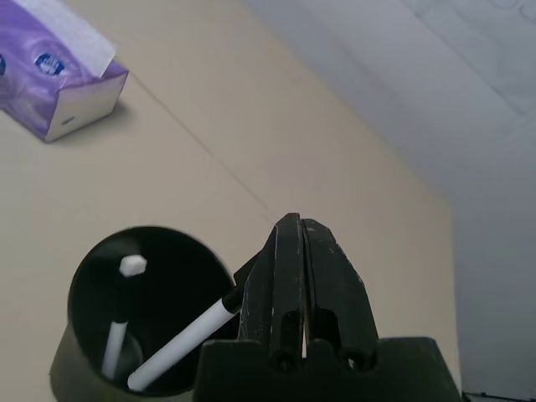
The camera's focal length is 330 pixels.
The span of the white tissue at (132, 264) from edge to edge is 1.4 centimeters.
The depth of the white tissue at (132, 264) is 18.0 centimeters.
